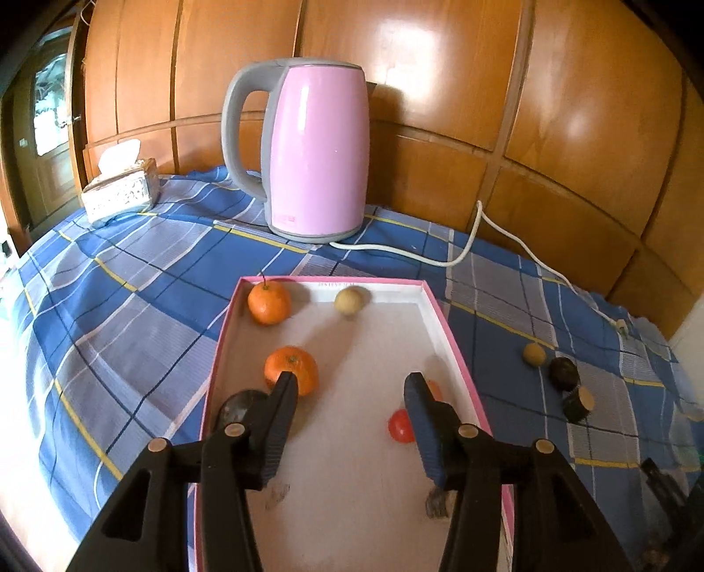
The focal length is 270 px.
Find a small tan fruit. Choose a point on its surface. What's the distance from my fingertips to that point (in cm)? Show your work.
Where the fingertips would meet: pixel (349, 377), depth ≈ 13.1 cm
Small tan fruit: pixel (348, 300), depth ≈ 25.7 cm
Forward = object depth − fingertip depth = 25.7 − 13.1 = 12.6 cm
Right of the fingertips ≈ -0.1 cm
Down from the fingertips ≈ -4.0 cm
Total distance = √(forward² + right² + down²) = √(12.6² + (-0.1)² + (-4.0)²) = 13.2 cm
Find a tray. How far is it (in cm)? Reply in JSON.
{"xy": [343, 503], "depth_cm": 14.1}
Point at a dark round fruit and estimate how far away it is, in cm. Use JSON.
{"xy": [238, 404], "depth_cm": 15.5}
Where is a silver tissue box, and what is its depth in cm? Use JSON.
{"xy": [133, 189], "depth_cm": 37.8}
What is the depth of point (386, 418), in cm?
19.1
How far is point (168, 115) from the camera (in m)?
0.47
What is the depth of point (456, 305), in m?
0.30
